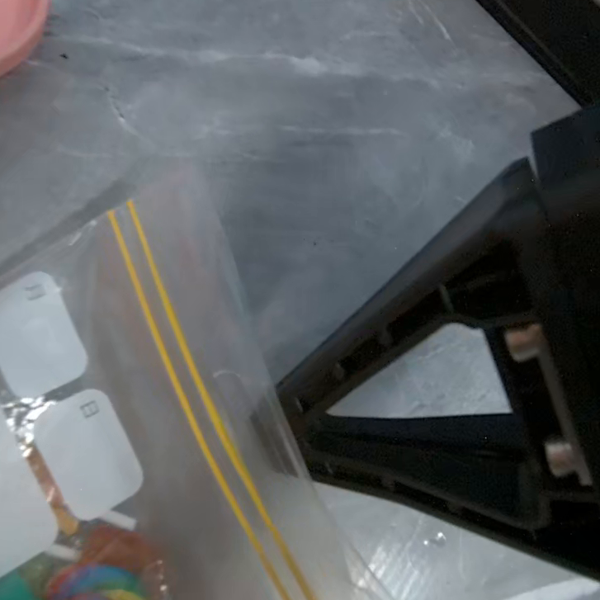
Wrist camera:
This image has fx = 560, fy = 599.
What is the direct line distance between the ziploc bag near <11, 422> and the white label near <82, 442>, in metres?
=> My estimate is 0.018 m.
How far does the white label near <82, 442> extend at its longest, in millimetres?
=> close to 30 mm
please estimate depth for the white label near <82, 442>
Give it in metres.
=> Around 0.145 m.
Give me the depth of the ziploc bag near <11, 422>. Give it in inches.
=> About 5.4 in from the camera.
